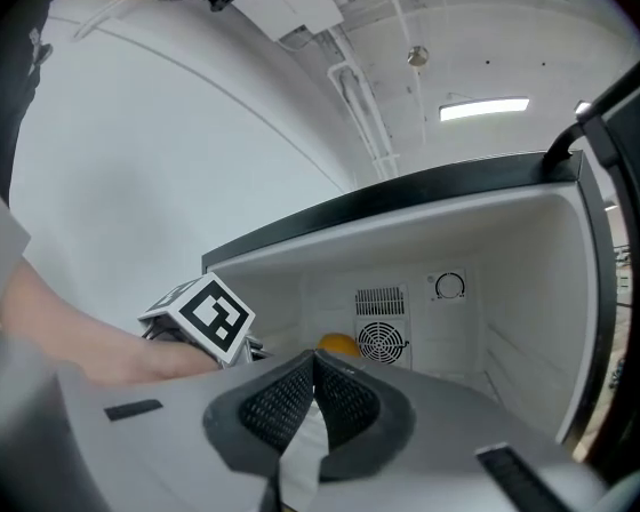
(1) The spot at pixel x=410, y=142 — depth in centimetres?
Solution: 240.8cm
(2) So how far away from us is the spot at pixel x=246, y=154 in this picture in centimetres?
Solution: 69.1cm
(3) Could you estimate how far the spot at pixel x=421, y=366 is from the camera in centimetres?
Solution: 22.9cm
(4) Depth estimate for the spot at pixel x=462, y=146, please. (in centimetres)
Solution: 226.4cm
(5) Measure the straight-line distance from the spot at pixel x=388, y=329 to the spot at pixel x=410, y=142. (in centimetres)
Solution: 326.8cm
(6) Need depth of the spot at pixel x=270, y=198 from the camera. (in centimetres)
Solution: 79.5cm
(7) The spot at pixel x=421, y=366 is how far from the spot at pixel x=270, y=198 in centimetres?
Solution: 83.4cm
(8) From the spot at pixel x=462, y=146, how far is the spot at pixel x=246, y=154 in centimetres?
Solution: 358.2cm
